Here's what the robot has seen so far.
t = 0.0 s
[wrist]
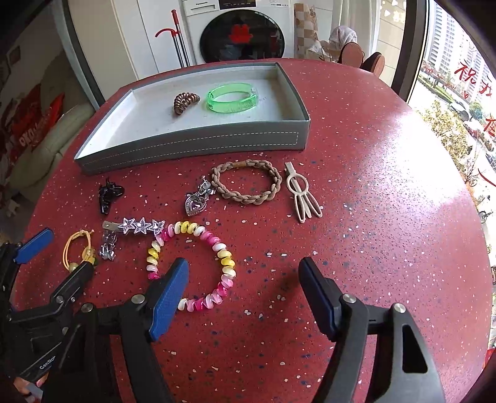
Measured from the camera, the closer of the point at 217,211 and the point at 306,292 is the point at 306,292.
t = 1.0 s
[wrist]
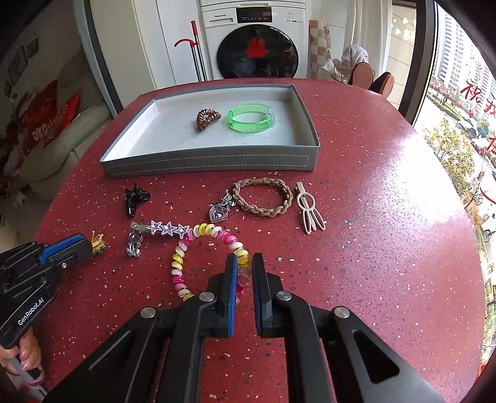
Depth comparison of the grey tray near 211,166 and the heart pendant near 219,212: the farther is the grey tray.
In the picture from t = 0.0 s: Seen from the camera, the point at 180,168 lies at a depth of 7.3 inches.
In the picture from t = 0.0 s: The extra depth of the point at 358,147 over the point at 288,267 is 2.1 inches.
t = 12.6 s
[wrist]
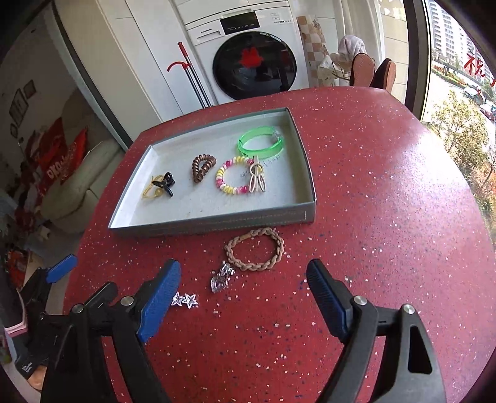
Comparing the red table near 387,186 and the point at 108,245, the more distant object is the point at 108,245.
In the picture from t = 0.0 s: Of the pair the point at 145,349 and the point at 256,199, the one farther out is the point at 256,199.
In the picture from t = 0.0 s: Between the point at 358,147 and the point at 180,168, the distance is 7.9 inches.
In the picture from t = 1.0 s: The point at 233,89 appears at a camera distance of 12.4 inches.
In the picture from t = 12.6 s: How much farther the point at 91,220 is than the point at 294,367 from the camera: 8.8 inches.
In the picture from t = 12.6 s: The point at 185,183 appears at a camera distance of 11.5 inches.
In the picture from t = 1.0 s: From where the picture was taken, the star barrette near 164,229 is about 6.7 inches away.
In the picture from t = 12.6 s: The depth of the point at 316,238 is 7.4 inches.
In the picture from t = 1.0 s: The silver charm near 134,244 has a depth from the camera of 6.7 inches.
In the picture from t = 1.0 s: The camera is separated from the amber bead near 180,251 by 5.9 inches.
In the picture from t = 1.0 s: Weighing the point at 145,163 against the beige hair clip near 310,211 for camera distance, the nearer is the beige hair clip near 310,211.
